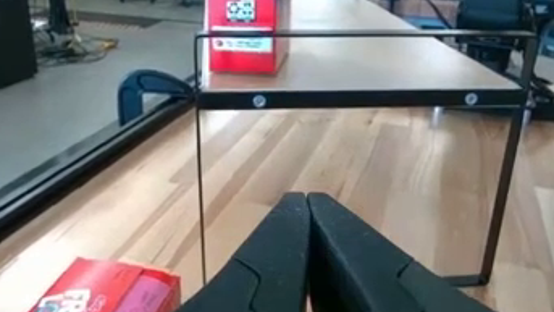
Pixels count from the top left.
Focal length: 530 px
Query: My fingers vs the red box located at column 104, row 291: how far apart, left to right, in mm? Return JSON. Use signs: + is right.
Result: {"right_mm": -64}
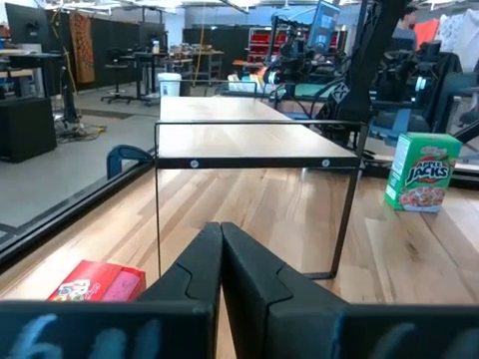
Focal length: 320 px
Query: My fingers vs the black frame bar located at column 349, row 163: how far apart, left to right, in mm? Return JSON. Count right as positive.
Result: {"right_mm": 142}
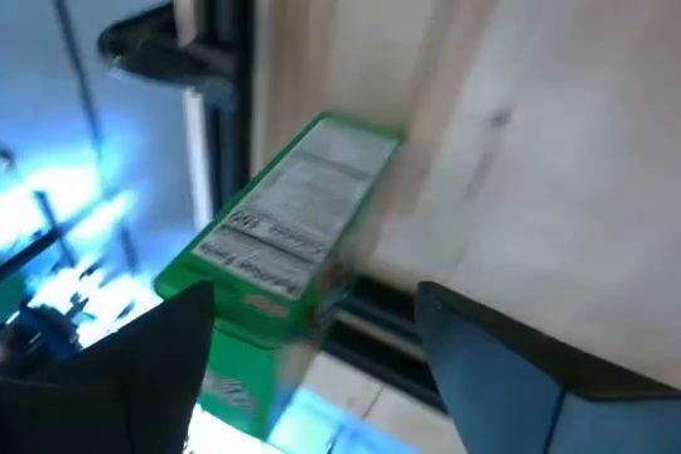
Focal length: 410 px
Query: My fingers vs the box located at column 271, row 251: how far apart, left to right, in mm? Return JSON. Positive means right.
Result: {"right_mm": -14}
